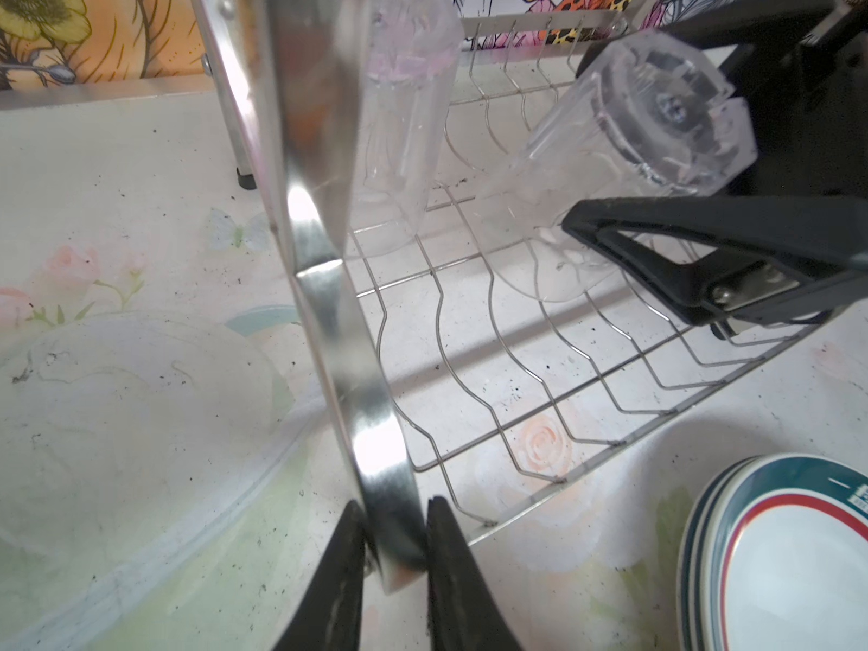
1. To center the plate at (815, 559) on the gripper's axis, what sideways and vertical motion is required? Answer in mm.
259 mm to the right and 141 mm down
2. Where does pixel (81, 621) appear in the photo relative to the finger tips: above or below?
below
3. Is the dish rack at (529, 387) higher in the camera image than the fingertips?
yes
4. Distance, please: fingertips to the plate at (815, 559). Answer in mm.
304 mm
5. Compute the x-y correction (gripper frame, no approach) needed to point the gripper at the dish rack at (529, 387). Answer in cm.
8.8 cm to the right and 6.1 cm down
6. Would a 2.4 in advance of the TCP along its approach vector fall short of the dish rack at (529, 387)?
yes
